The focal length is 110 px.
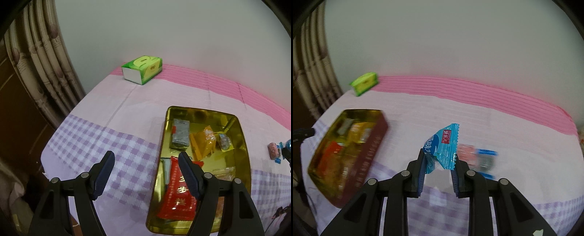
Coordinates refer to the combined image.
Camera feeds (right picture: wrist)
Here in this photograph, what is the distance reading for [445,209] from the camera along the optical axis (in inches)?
5.37

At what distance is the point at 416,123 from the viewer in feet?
0.875

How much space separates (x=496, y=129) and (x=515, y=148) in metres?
0.065

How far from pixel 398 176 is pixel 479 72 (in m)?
0.415

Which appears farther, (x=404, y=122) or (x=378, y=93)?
(x=378, y=93)

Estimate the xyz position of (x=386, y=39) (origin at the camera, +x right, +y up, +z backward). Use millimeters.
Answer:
(-235, 386, -372)

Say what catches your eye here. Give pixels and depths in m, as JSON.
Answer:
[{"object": "light blue snack packet", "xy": [443, 145], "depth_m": 0.095}, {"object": "pink sweet", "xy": [464, 150], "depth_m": 0.184}, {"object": "tin", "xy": [373, 145], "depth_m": 0.196}]

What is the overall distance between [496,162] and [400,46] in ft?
1.742

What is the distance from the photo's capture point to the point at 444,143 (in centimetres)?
9.6

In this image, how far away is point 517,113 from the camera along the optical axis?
0.276 m

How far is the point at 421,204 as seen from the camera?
0.468 feet

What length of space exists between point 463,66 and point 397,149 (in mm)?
357

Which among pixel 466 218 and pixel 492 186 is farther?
pixel 466 218

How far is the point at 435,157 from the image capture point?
89 mm

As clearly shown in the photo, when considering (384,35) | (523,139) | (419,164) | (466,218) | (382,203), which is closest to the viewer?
(382,203)

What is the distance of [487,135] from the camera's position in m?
0.230

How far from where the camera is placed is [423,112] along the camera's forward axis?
29.3 centimetres

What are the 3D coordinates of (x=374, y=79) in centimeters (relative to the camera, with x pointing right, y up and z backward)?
(-29.5, 20.5, -44.0)
